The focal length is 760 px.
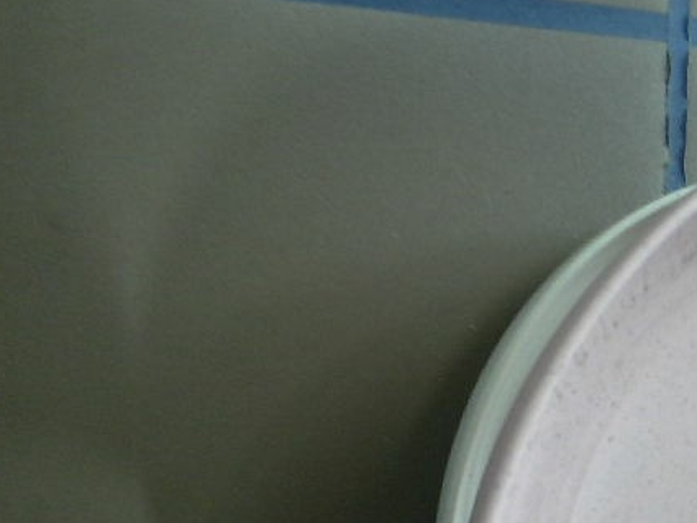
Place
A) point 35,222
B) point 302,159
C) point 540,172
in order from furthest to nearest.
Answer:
point 540,172, point 302,159, point 35,222

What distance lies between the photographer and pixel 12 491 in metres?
0.192

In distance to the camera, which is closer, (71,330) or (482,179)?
(71,330)

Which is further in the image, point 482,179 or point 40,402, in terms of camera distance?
point 482,179

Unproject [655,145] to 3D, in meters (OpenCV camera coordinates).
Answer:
(0.104, -0.040, 0.254)

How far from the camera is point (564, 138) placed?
0.242 metres

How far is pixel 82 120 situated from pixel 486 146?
4.51 inches

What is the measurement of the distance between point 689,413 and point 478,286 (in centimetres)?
7.4

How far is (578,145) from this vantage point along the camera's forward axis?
0.244 meters

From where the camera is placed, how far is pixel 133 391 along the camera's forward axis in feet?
0.659

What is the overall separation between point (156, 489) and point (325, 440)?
0.047m

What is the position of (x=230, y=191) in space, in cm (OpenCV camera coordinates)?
(-3.1, -1.9, 20.7)

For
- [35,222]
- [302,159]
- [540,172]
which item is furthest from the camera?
[540,172]

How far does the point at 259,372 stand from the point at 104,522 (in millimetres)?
54

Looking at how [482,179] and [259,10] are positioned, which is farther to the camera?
[482,179]

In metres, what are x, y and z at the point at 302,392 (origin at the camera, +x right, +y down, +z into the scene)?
(-0.013, 0.037, 0.216)

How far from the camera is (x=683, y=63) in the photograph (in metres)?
0.257

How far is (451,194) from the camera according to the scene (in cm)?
22.9

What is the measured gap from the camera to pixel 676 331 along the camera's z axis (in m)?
0.225

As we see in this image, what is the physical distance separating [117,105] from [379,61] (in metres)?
0.073

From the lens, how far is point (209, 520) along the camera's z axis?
209 millimetres

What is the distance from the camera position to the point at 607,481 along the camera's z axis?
221mm

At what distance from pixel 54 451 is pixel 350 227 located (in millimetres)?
96
